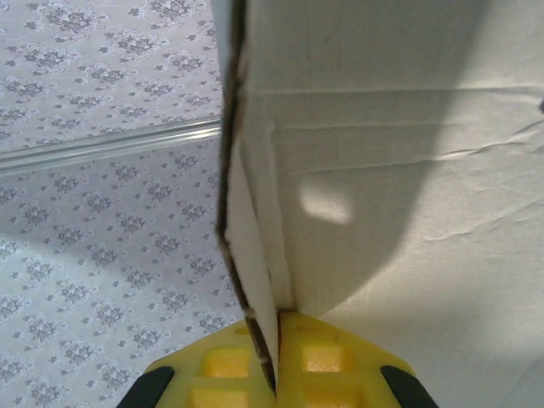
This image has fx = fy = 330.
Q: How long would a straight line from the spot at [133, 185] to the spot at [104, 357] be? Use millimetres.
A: 347 mm
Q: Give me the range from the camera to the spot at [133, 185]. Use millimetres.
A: 719 mm
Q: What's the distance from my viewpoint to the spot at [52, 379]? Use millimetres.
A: 619 mm
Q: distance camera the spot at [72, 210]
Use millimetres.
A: 700 mm
